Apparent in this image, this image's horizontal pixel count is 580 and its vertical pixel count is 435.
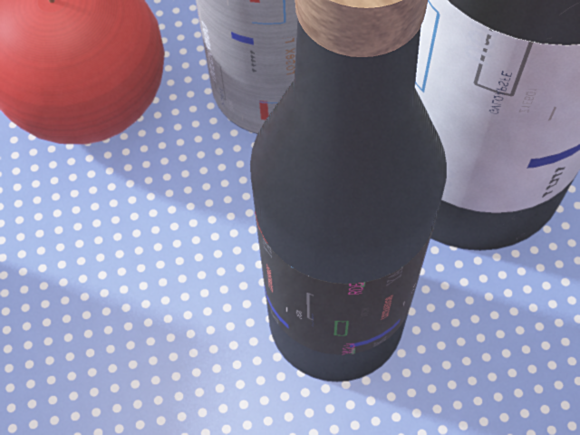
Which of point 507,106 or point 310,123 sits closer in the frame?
point 310,123

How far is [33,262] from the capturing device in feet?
1.358

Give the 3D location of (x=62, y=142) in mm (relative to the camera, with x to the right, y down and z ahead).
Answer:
(-103, -34, 411)

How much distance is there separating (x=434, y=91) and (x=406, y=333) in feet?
0.395

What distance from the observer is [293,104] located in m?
0.240

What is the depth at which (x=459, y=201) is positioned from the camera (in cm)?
37.4

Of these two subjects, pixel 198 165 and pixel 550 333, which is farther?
pixel 198 165

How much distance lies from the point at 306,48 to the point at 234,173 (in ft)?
0.737

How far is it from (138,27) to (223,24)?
4.7 centimetres

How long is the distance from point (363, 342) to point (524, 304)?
0.097m

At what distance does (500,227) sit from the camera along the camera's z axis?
15.34 inches

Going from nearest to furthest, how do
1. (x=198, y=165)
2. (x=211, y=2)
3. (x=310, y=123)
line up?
1. (x=310, y=123)
2. (x=211, y=2)
3. (x=198, y=165)

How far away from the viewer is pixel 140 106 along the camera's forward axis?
40.8 centimetres

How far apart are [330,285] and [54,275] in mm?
174

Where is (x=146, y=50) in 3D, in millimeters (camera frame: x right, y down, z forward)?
(-63, -74, 398)

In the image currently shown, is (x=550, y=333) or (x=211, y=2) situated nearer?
(x=211, y=2)

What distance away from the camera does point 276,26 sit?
14.14 inches

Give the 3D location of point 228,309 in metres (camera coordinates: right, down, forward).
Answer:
(-0.027, 0.041, 0.402)

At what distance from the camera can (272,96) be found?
15.90 inches

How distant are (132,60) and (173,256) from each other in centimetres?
9.0

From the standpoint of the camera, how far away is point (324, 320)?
31.7 centimetres

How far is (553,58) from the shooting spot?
0.278 m

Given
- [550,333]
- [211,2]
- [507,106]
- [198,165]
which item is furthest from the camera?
[198,165]
